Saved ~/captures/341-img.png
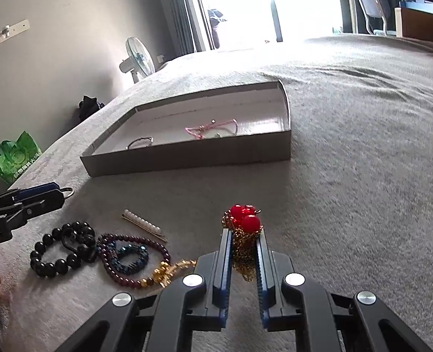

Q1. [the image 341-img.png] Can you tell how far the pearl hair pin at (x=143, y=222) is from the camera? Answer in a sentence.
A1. Looking through the camera, the pearl hair pin at (x=143, y=222) is about 20.7 centimeters away.

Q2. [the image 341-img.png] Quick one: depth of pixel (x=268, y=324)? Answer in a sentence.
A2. Measured from the camera, pixel (x=268, y=324) is 6.5 centimeters away.

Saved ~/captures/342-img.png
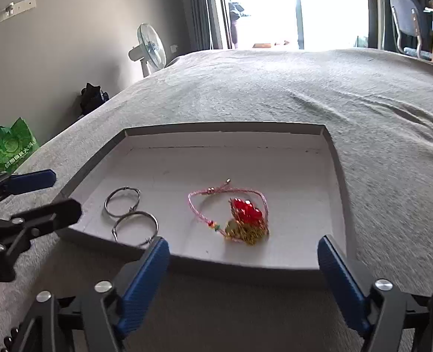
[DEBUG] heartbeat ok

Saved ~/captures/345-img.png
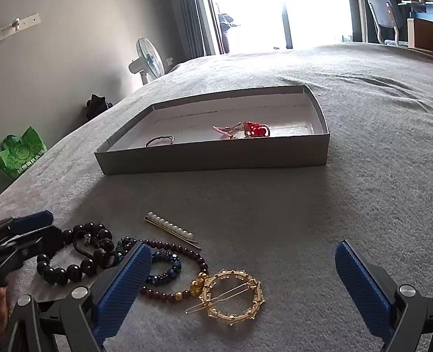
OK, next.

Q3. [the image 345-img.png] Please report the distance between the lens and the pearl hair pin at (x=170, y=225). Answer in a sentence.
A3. From the look of it, the pearl hair pin at (x=170, y=225) is 19.0 centimeters from the camera.

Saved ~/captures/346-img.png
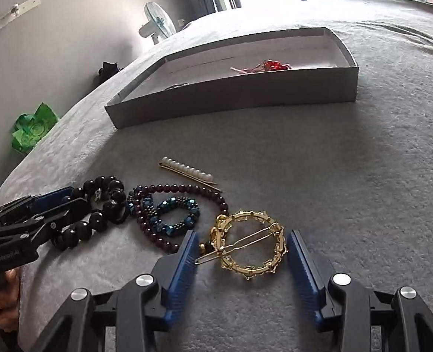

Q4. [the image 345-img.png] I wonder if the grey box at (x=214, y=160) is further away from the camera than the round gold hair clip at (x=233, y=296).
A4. Yes

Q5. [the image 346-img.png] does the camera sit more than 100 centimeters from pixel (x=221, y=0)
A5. Yes

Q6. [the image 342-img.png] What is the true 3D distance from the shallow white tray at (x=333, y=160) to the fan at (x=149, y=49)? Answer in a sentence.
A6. The 3D distance between the shallow white tray at (x=333, y=160) and the fan at (x=149, y=49) comes to 175.4 centimeters.

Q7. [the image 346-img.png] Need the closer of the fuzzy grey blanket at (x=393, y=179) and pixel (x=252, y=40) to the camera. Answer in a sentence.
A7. In the comparison between the fuzzy grey blanket at (x=393, y=179) and pixel (x=252, y=40), the closer to the camera is the fuzzy grey blanket at (x=393, y=179).

